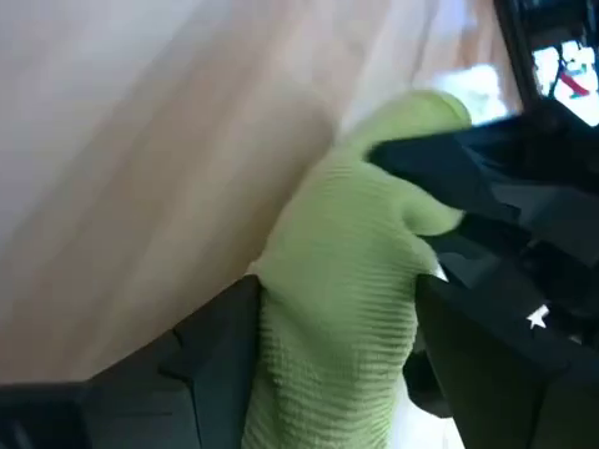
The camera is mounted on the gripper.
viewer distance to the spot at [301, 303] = 9.9 centimeters.
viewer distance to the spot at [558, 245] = 12.1 centimeters.
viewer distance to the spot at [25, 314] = 7.6 centimeters.
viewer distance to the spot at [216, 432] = 6.8 centimeters.
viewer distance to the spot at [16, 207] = 7.6 centimeters.
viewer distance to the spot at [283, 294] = 10.0 centimeters.
